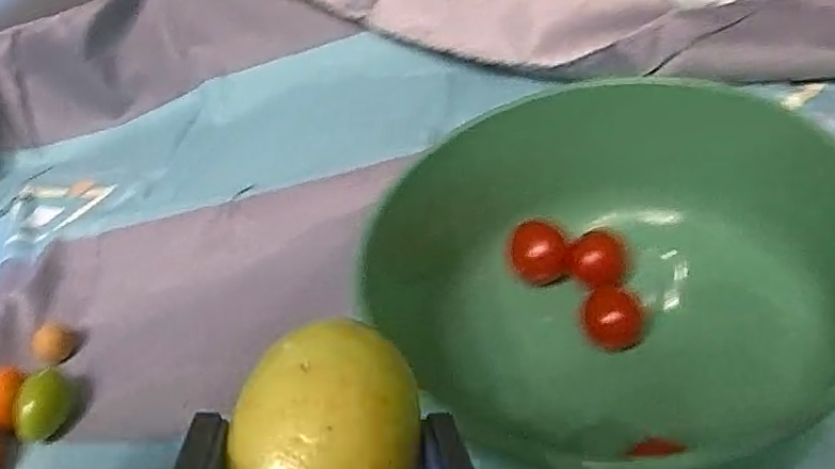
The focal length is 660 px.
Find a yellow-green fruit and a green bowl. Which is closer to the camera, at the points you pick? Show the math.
Yellow-green fruit: pixel (323, 446), depth ≈ 10.0 cm
Green bowl: pixel (761, 262), depth ≈ 25.0 cm
Depths: 10.0 < 25.0
Answer: yellow-green fruit
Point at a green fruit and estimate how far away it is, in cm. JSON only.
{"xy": [45, 402], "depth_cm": 33.9}
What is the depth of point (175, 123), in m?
0.621
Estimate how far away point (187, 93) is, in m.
0.634
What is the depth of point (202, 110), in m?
0.614
